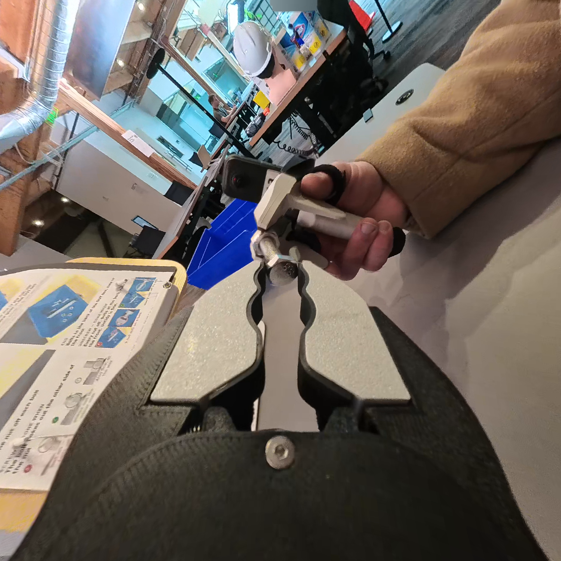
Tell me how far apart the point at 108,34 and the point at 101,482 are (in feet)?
16.680

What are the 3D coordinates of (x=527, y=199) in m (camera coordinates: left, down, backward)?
(-0.235, -0.077, -0.230)

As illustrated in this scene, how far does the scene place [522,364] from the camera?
17.6 cm

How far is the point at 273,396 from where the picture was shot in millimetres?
340

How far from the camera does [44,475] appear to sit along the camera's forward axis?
0.765 ft

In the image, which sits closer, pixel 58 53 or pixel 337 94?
pixel 337 94

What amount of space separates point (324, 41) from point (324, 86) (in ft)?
1.810

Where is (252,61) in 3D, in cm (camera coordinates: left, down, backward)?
(15.0, -117.3, -131.6)

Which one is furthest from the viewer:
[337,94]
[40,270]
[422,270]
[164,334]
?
[337,94]

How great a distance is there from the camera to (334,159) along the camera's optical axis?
1.889 ft

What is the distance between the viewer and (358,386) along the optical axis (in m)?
0.065

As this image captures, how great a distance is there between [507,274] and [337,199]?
165mm

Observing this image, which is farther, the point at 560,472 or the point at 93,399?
the point at 93,399

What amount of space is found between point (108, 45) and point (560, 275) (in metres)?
5.128

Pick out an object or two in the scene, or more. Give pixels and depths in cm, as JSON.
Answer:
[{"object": "tan sleeve", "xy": [478, 126], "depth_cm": 22.1}, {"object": "grey desk", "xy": [494, 338], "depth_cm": 19.6}, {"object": "hex bolt", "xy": [281, 271], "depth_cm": 12.9}, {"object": "hex nut", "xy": [256, 247], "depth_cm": 15.4}, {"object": "instruction sheet", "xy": [72, 338], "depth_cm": 32.8}]

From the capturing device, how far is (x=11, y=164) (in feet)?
13.757

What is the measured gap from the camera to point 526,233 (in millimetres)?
216

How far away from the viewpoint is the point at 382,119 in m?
0.509
